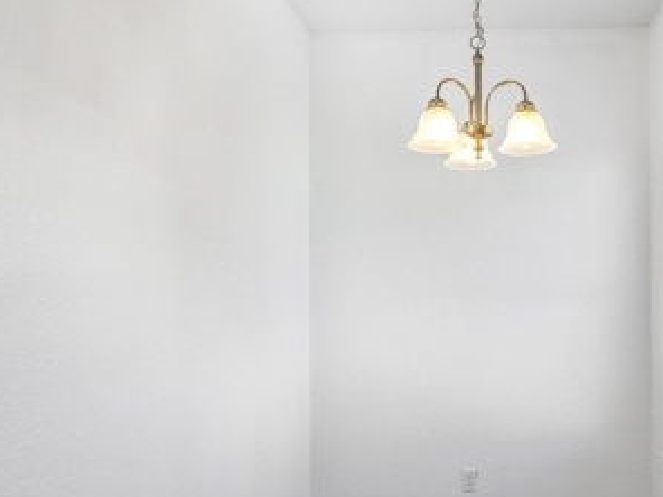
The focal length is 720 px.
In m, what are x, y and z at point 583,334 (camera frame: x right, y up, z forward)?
(1.31, -0.45, 3.58)

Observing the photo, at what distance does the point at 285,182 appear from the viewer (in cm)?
352

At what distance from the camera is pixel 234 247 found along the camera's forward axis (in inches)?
111

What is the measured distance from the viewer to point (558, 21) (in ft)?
11.8

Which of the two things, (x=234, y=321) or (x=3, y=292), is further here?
(x=234, y=321)

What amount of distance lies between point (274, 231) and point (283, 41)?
917 mm

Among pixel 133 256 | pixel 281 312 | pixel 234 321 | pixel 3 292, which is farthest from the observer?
pixel 281 312

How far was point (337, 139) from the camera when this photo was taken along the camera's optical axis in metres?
3.93

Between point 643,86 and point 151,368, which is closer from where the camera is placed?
point 151,368

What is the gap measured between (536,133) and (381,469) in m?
2.19

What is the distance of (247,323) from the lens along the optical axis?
2.94m

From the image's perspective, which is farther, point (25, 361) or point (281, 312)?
point (281, 312)

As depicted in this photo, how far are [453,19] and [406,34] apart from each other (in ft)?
1.00

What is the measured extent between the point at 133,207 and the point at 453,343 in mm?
2119

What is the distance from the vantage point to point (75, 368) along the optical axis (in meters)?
1.76

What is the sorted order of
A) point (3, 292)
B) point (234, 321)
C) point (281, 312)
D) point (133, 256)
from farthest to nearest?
point (281, 312) → point (234, 321) → point (133, 256) → point (3, 292)

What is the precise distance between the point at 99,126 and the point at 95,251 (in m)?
0.31

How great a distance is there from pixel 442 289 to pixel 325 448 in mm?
1042

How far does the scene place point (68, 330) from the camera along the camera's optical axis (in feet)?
5.71

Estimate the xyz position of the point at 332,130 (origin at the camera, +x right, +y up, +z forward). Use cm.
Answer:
(3, 62, 393)

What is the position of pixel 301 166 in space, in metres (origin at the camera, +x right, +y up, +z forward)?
(-0.13, 0.41, 3.80)

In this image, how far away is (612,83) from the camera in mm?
3637

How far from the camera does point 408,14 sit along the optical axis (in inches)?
144
